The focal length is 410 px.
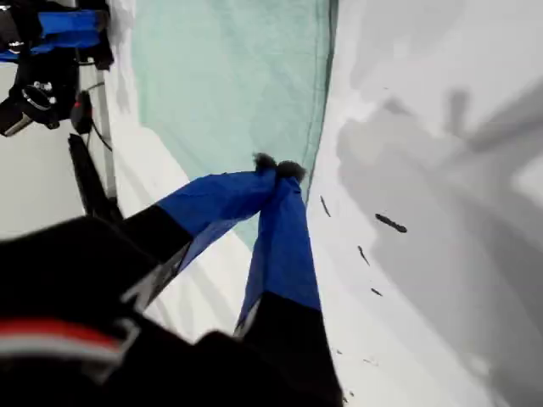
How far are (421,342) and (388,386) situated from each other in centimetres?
3.3

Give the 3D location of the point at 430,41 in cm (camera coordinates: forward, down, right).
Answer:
(14.0, -5.4, 5.4)

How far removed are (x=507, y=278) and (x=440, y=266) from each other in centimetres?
2.3

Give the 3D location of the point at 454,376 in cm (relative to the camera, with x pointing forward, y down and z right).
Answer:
(15.7, 6.5, 6.9)

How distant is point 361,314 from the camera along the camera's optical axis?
192mm

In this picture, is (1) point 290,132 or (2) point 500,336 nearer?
(2) point 500,336

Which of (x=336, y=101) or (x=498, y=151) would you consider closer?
(x=498, y=151)

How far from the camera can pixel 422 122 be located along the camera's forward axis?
148 mm

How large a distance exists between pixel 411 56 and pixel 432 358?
0.375ft

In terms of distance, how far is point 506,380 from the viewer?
14.1 cm

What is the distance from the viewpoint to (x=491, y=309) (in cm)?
14.0

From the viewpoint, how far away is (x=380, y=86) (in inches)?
6.28

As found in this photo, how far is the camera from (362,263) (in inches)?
7.31

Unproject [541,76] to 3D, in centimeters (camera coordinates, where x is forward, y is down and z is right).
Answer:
(11.5, -3.5, 7.5)

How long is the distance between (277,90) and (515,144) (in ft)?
0.386

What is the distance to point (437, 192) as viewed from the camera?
0.149m

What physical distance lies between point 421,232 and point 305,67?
0.090 m

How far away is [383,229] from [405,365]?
0.058m

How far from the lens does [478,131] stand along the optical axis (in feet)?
0.436

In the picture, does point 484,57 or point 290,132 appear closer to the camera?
point 484,57

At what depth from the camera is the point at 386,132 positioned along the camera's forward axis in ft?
0.530
